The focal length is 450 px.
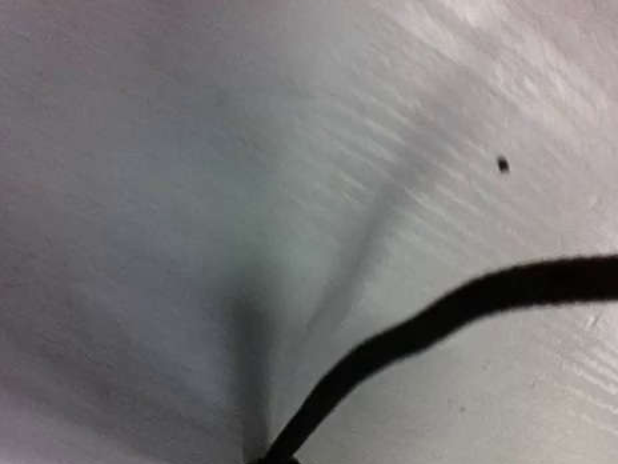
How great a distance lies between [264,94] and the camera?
50 mm

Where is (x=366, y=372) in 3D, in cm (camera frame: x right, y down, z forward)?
(1.0, 2.4, 7.4)

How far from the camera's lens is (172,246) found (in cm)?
6.0

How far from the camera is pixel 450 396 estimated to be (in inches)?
3.05

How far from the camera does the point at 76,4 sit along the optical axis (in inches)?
1.71

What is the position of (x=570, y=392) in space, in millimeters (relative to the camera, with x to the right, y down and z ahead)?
(54, 32, 78)

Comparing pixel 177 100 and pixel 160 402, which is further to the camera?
pixel 160 402

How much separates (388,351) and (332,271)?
19 mm

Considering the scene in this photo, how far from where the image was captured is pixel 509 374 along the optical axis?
0.074 metres

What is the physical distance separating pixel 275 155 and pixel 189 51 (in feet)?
0.052

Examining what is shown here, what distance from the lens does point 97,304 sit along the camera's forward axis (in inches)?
2.62

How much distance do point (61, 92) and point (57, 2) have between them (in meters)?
0.012

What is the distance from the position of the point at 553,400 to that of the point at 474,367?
25mm

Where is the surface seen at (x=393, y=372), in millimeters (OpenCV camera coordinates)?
(15, 24, 73)

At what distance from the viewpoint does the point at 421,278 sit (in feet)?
0.207

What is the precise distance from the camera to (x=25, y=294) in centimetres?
6.6

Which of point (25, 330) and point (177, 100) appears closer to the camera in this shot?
point (177, 100)

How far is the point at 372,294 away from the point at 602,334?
0.151 feet

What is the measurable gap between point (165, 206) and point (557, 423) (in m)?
0.090

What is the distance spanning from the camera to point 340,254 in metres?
0.061

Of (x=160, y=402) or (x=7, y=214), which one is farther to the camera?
(x=160, y=402)
